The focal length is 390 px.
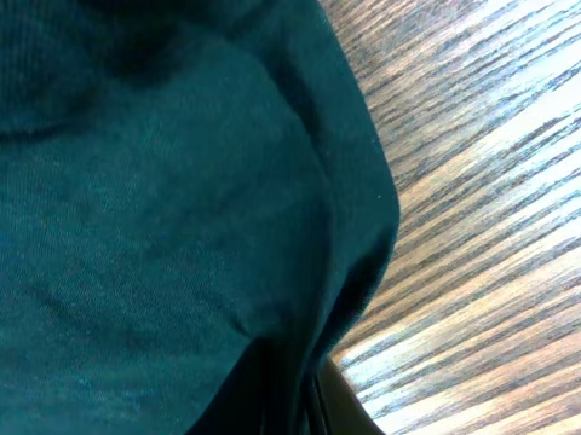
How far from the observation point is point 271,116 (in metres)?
0.075

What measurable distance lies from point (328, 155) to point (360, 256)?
2.3cm

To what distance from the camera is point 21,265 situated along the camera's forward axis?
0.089 metres

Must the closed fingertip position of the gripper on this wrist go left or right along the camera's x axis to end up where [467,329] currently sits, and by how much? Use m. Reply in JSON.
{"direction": "right", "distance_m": 0.040}

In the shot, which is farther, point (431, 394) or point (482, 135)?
point (431, 394)

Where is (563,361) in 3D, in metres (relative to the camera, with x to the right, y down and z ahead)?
(0.063, 0.033, 0.090)

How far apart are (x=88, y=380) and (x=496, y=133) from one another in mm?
113

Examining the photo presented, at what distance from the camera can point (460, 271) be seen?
0.083 metres

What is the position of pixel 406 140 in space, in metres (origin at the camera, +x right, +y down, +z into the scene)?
(0.022, -0.014, 0.074)

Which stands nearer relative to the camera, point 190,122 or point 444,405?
point 190,122

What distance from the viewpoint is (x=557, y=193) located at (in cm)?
7.5

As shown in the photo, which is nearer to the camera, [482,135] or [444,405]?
[482,135]

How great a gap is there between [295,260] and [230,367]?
0.109ft

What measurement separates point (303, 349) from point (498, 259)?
1.83 inches

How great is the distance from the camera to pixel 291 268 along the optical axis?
0.087 m

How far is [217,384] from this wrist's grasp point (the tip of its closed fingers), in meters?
0.021

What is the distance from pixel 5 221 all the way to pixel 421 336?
0.097 metres

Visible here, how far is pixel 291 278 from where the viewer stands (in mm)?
88

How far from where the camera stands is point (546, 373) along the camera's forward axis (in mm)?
91

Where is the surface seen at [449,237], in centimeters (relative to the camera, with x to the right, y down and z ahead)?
(3.3, 0.4, 8.0)

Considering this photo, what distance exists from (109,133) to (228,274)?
3.8 centimetres

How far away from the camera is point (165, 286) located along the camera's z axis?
0.292ft

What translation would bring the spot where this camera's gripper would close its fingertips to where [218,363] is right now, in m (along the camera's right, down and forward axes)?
(-0.018, 0.001, 0.001)

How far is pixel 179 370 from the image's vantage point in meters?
0.098

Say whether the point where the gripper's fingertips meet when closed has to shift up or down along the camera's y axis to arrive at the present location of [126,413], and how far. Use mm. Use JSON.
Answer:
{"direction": "down", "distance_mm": 20}
